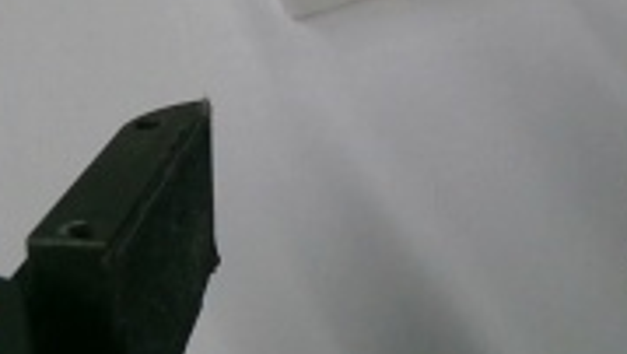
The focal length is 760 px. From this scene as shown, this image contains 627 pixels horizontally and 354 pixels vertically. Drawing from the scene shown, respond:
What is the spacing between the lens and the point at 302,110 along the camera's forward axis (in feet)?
0.56

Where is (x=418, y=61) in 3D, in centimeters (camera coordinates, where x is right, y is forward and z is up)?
(2.4, 16.9, 2.6)

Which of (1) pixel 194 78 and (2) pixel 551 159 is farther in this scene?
(1) pixel 194 78

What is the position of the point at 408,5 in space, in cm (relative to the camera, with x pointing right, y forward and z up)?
(2.2, 17.5, 4.0)

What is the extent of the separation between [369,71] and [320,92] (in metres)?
0.01

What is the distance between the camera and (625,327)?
0.14 m

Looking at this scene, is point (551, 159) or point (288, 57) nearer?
point (551, 159)

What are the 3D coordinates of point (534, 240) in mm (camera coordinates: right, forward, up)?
(44, 150, -12)

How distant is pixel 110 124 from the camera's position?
0.18 metres

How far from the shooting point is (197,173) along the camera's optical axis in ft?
0.30

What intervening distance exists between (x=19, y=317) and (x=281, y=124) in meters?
0.11

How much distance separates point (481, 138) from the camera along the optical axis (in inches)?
6.28

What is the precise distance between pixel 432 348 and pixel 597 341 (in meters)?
0.03

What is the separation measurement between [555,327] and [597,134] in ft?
0.13

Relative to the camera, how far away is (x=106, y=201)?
0.08 metres

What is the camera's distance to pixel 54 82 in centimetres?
18.6

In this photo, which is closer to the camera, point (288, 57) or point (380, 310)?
point (380, 310)

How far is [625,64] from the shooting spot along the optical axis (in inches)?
6.26

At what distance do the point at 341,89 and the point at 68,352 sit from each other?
108mm

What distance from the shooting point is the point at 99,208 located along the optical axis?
75 mm

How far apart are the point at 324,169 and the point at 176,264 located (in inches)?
3.21
